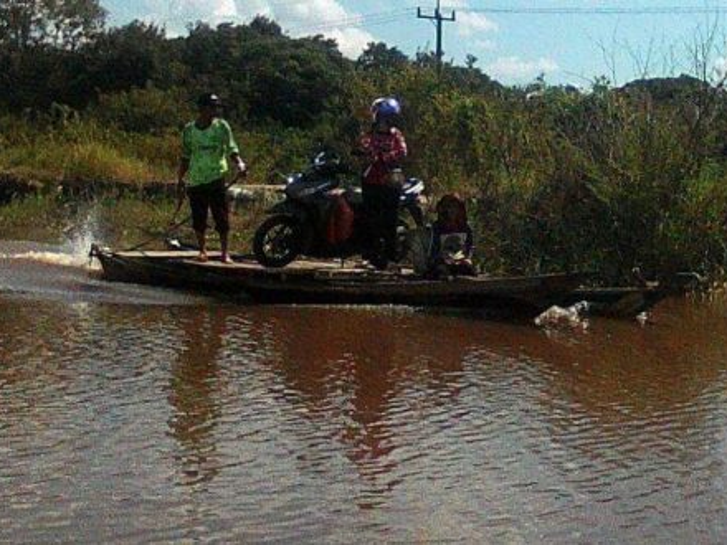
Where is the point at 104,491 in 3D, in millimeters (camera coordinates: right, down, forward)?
(-938, 795, 4831)

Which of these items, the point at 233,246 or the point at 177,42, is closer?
the point at 233,246

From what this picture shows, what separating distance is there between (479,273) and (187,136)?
2962 mm

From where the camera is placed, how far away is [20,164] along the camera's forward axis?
25925 millimetres

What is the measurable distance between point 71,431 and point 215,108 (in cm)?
580

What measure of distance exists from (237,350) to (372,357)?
829mm

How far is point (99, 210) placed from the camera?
19910mm

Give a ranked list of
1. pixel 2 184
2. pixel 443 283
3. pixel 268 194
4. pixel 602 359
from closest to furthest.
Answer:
pixel 602 359 < pixel 443 283 < pixel 268 194 < pixel 2 184

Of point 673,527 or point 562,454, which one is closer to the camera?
point 673,527

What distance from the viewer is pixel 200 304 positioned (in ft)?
34.3

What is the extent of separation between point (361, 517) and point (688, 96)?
8998 millimetres

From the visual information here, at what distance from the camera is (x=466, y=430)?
6.23 meters

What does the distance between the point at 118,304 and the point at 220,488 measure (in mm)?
5403

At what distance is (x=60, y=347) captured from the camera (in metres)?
7.94

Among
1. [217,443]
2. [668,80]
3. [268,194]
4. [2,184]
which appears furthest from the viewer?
[2,184]

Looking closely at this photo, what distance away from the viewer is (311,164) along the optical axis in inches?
450

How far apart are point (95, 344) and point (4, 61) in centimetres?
4647

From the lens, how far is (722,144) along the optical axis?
1305 centimetres

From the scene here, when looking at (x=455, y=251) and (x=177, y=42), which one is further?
(x=177, y=42)

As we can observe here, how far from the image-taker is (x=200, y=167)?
37.0 ft

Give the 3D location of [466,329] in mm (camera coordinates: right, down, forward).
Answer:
(734, 406, 9609)

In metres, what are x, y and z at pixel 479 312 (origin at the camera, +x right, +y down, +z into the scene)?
(0.91, 0.32, 10.52)

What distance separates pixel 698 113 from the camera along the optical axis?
1265cm
